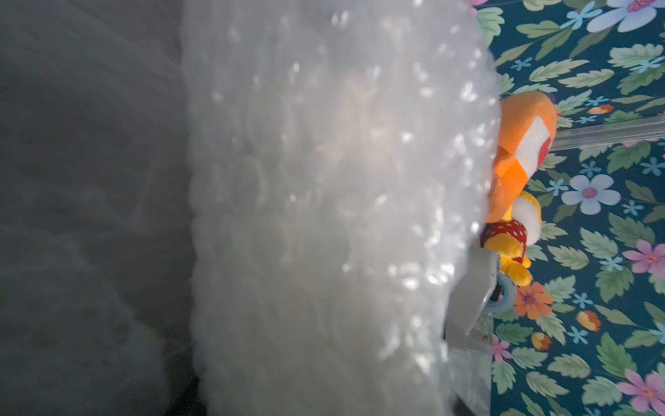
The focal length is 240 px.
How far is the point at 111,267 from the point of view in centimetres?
6.8

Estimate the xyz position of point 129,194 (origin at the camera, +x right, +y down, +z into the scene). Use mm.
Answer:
(-61, -4, 72)

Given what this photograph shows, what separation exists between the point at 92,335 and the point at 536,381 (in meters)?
0.772

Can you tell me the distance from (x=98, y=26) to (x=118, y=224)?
0.052 meters

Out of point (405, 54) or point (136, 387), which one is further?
point (136, 387)

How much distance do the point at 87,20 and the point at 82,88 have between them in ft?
0.058

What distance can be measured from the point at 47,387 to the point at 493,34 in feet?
1.688

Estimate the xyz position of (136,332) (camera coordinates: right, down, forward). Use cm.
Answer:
(-6.0, 3.6, 7.2)

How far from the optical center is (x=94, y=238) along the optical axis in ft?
0.215

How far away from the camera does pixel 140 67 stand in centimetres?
7.4

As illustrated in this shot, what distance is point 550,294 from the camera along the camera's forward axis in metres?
0.556

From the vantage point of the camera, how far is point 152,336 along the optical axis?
75 mm

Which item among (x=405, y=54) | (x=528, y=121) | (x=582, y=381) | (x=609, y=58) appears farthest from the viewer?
(x=582, y=381)

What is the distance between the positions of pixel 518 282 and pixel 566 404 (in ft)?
1.092

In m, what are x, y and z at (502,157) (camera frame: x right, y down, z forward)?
(0.229, -0.064, 0.336)

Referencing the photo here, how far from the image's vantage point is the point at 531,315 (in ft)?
1.863

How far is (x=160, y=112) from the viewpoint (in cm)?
7.8

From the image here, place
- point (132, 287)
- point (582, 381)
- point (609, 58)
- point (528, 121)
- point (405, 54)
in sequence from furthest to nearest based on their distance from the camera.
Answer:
point (582, 381) → point (609, 58) → point (528, 121) → point (132, 287) → point (405, 54)

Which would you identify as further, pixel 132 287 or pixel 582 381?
pixel 582 381

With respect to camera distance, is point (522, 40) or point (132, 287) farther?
point (522, 40)

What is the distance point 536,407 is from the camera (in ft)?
1.757

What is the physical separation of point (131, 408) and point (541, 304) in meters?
0.739

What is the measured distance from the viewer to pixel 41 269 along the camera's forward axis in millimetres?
58
